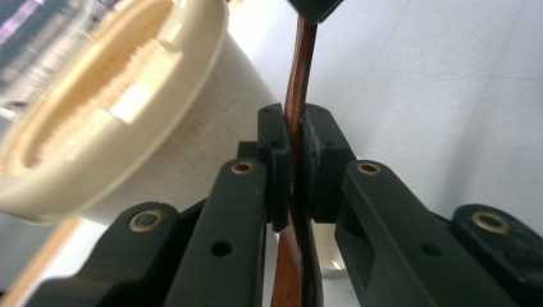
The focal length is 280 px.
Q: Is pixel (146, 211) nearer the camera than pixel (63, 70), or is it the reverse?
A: pixel (146, 211)
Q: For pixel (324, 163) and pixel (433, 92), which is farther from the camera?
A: pixel (433, 92)
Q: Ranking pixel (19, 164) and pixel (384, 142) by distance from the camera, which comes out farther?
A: pixel (384, 142)
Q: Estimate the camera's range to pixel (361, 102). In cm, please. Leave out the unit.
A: 24.5
